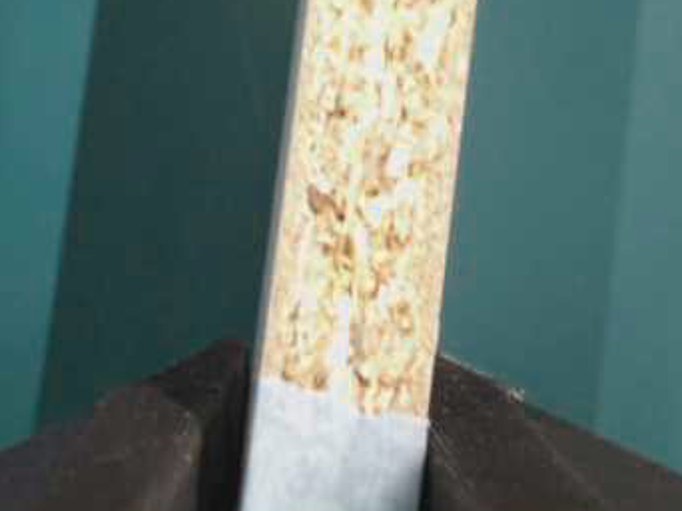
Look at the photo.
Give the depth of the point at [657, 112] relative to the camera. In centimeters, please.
About 17.2 cm from the camera.
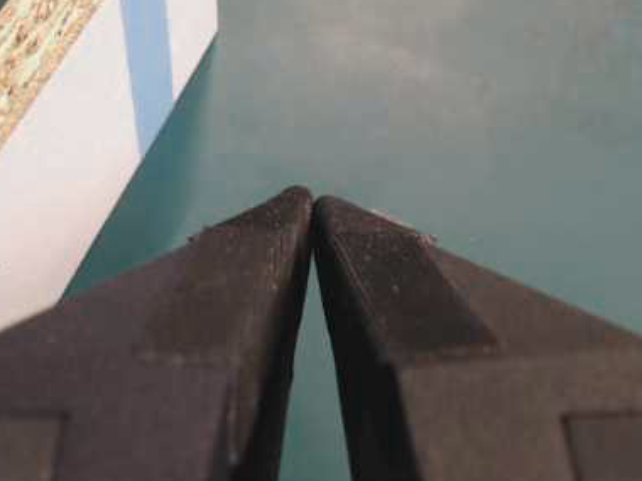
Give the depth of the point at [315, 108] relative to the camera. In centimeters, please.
About 23.1 cm from the camera.
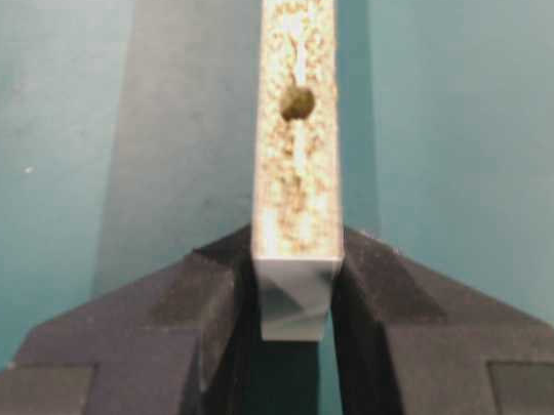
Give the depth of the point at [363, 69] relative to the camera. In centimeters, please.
About 25.0 cm from the camera.
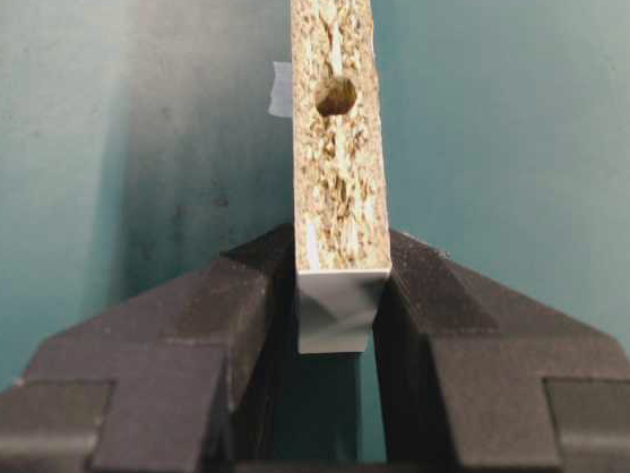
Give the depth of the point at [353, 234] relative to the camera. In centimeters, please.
About 14.0 cm from the camera.
